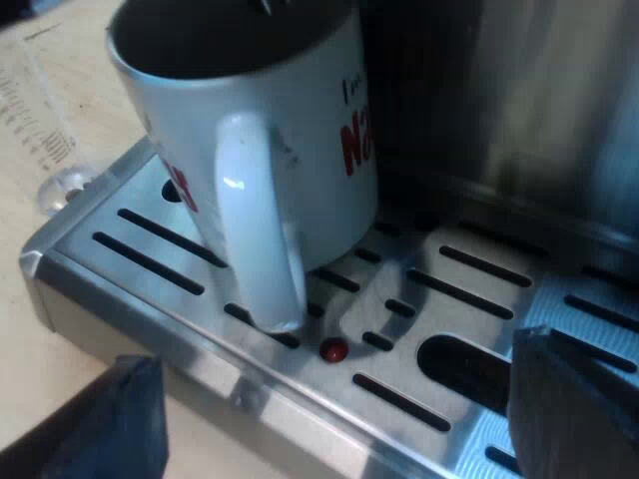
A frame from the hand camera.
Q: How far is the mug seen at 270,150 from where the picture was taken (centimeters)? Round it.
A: roughly 17 cm
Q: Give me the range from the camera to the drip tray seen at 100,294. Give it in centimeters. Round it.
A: roughly 25 cm
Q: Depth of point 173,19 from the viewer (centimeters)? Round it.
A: roughly 21 cm
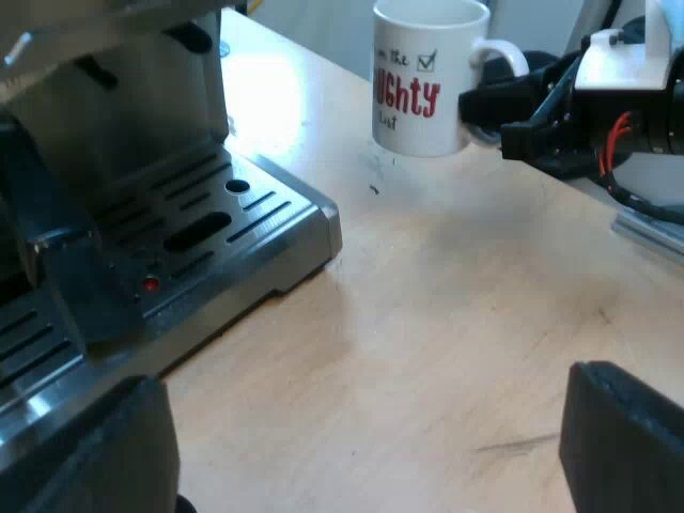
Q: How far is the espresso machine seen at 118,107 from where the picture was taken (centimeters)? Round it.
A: roughly 43 cm
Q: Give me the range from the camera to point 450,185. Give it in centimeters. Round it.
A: roughly 63 cm
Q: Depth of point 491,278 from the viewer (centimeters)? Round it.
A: roughly 55 cm
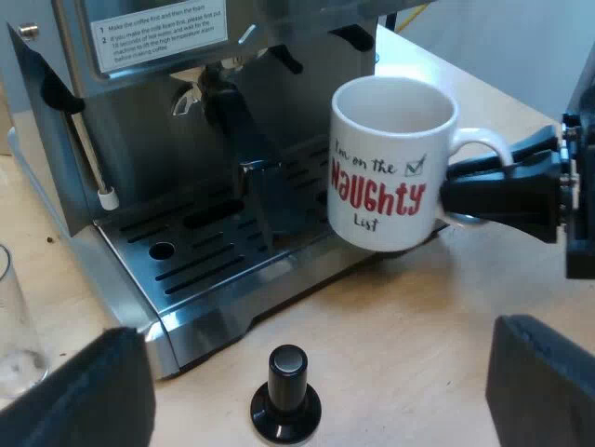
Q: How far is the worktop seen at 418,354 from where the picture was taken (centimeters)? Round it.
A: roughly 44 cm
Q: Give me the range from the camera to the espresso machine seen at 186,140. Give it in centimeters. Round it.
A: roughly 45 cm
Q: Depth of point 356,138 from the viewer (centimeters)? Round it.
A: roughly 34 cm
